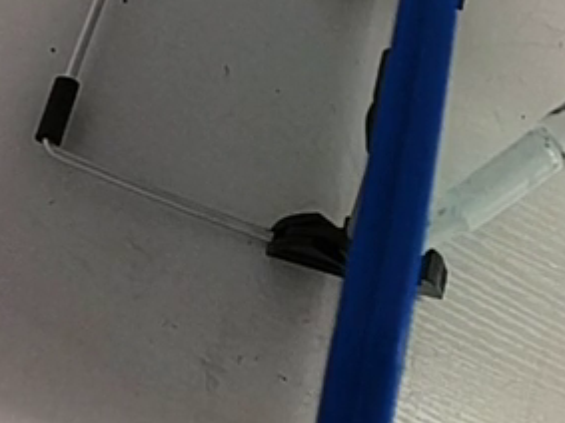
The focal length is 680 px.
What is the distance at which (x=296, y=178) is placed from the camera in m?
0.289

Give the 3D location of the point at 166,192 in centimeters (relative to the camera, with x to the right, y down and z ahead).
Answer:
(-4.7, -0.7, 27.1)

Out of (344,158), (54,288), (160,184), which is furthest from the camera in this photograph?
(344,158)

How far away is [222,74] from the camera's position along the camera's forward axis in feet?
0.967

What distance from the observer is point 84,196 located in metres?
0.262

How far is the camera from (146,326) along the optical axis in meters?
0.254

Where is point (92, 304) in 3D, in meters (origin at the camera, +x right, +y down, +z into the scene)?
(-0.072, 0.036, 0.251)

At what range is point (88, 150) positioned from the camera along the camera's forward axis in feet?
0.878

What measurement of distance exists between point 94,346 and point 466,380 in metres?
0.154

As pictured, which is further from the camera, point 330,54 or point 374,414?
point 330,54

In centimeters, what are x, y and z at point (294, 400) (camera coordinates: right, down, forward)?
(0.4, 7.4, 26.0)

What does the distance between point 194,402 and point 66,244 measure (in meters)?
0.077

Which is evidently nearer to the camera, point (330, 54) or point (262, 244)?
point (262, 244)

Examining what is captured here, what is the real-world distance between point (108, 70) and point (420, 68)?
0.240 m

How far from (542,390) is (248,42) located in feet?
0.684

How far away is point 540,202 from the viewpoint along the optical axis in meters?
0.320

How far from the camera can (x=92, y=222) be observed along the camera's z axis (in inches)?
10.22

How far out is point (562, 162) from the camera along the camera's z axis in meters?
0.110

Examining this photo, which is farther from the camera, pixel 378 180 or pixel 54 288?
pixel 54 288

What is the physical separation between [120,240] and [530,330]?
7.27 inches

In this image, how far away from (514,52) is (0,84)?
25.9cm

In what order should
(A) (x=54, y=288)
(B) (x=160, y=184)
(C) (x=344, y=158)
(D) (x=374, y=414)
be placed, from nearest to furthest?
(D) (x=374, y=414) < (A) (x=54, y=288) < (B) (x=160, y=184) < (C) (x=344, y=158)

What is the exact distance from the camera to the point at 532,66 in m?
0.347
